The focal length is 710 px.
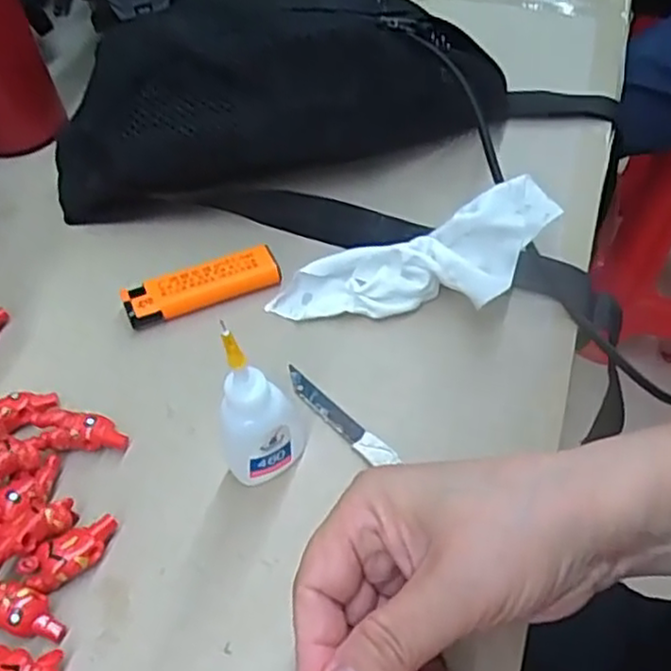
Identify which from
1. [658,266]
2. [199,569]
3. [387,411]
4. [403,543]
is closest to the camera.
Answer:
[403,543]

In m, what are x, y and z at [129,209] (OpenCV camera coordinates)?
(-0.122, -0.074, 0.417)

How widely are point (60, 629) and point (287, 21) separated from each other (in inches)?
12.02

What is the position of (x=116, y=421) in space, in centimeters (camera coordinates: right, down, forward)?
(-10.3, 4.1, 33.3)

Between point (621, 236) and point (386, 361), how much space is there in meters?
0.844

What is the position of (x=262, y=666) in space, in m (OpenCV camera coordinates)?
(-0.027, 0.121, 0.258)

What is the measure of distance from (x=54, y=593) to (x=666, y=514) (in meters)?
0.233

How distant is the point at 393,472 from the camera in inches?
9.47

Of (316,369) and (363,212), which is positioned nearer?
(316,369)

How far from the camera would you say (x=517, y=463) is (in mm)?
239

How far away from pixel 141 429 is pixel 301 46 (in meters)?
0.212

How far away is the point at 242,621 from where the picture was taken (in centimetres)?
27.0

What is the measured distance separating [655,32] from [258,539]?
0.818 meters

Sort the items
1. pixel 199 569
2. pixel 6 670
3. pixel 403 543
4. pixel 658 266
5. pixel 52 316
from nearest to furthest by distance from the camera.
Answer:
pixel 403 543 → pixel 6 670 → pixel 199 569 → pixel 52 316 → pixel 658 266

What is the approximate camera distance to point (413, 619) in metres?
0.210

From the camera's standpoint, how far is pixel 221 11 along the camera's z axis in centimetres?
39.6

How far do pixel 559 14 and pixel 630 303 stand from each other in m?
0.667

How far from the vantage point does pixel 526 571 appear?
0.697 feet

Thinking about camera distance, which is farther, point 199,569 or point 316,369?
point 316,369

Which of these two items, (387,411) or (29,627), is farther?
(387,411)

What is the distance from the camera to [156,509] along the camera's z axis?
30.5 centimetres

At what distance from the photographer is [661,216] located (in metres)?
1.009

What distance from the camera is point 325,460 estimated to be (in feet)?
1.023
